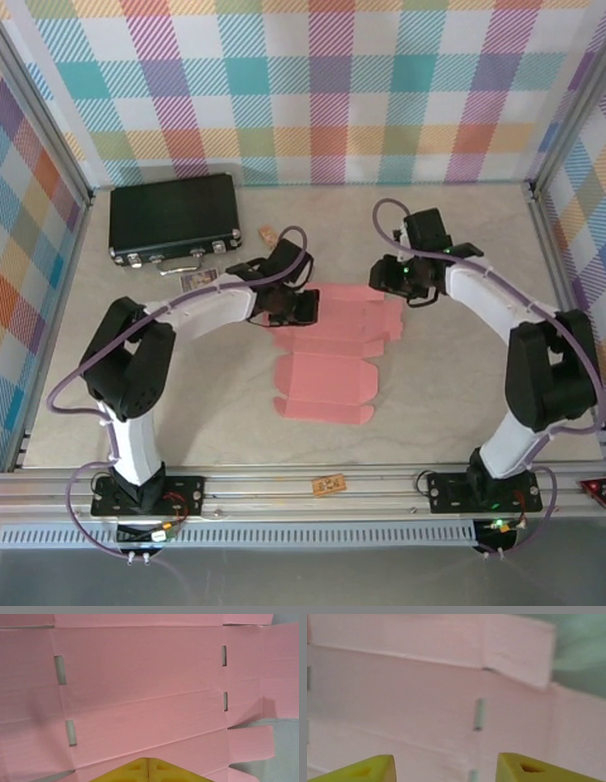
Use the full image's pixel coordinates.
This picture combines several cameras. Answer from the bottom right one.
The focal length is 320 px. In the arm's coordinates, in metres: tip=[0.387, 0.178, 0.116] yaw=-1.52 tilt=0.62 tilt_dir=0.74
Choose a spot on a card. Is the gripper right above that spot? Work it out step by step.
Card: at (395, 691)
Where the gripper would land: (516, 712)
Gap right in the image ≈ -0.084 m
Gap up in the image ≈ 0.008 m
Image right, in the arm's axes = (cos(yaw), sin(yaw)) = (cos(-1.52), sin(-1.52)) = (0.051, -0.999)
Image up, in the arm's axes = (-sin(yaw), cos(yaw)) = (0.999, 0.051)
Move = gap right × image right + gap up × image up = -0.084 × (0.051, -0.999) + 0.008 × (0.999, 0.051) = (0.004, 0.084) m
Target = tip + move = (0.387, 0.178) + (0.004, 0.084) = (0.391, 0.262) m
Length of the move = √(0.004² + 0.084²) = 0.084 m
Lined up (within 0.02 m)? 0.084 ≥ 0.02, so no
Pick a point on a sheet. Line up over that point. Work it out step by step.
Sheet: at (395, 627)
Where the gripper would land: (516, 712)
Gap right in the image ≈ -0.081 m
Gap up in the image ≈ 0.052 m
Image right, in the arm's axes = (cos(yaw), sin(yaw)) = (cos(-1.52), sin(-1.52)) = (0.051, -0.999)
Image up, in the arm's axes = (-sin(yaw), cos(yaw)) = (0.999, 0.051)
Move = gap right × image right + gap up × image up = -0.081 × (0.051, -0.999) + 0.052 × (0.999, 0.051) = (0.048, 0.084) m
Target = tip + move = (0.387, 0.178) + (0.048, 0.084) = (0.435, 0.262) m
Length of the move = √(0.048² + 0.084²) = 0.097 m
Already lined up (within 0.02 m)? 0.097 ≥ 0.02, so no
